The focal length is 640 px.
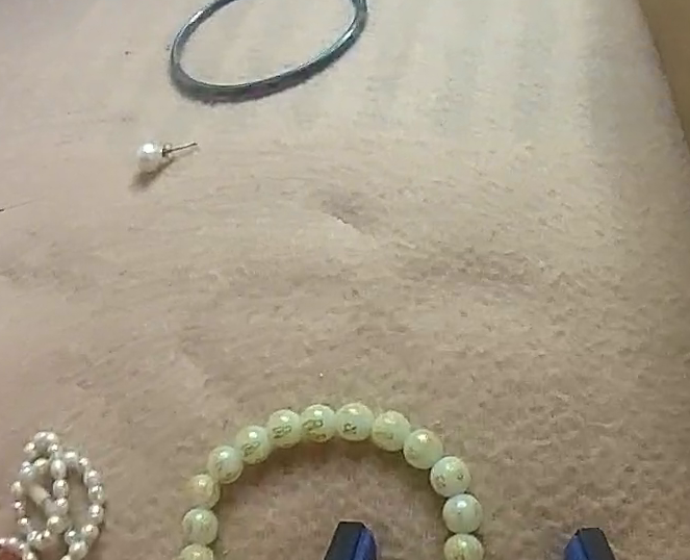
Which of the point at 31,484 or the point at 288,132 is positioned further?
the point at 288,132

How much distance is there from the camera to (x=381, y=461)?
0.126 metres

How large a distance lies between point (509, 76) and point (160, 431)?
0.441 feet

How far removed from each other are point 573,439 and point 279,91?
13.4cm

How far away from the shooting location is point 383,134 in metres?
0.173

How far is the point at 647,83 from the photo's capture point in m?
0.167

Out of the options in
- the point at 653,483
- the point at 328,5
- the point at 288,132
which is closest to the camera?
the point at 653,483

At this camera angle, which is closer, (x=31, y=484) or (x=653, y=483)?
(x=653, y=483)

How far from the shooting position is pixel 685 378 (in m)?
0.121

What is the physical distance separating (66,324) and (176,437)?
0.166ft

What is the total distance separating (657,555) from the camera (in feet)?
0.341

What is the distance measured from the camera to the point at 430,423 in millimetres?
128

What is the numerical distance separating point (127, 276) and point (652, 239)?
0.133m

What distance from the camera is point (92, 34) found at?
241 millimetres

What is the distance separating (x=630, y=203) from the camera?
14.6cm

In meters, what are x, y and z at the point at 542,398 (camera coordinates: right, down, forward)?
(0.041, 0.024, 0.126)

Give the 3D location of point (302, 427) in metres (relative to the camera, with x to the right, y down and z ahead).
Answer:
(-0.009, 0.030, 0.131)

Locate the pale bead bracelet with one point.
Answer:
(455, 478)
